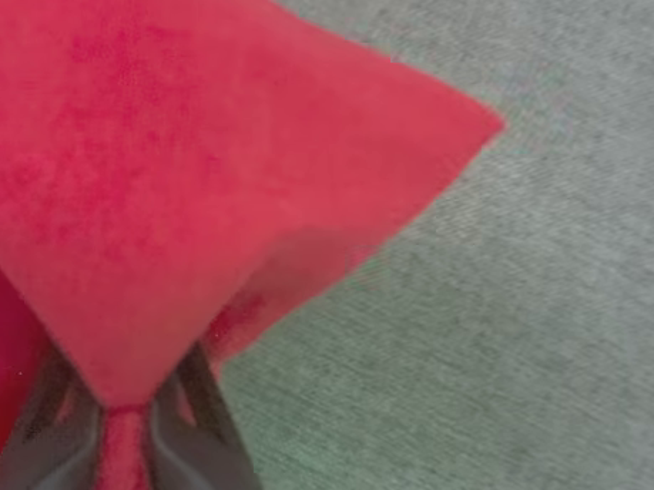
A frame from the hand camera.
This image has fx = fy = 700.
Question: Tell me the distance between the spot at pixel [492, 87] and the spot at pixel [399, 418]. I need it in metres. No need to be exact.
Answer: 0.07 m

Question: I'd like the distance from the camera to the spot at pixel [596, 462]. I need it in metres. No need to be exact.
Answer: 0.16 m

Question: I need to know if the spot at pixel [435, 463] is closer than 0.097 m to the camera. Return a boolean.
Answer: False

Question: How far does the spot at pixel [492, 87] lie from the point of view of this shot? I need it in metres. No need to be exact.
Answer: 0.16 m

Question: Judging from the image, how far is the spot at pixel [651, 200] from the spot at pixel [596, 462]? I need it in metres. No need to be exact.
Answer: 0.05 m

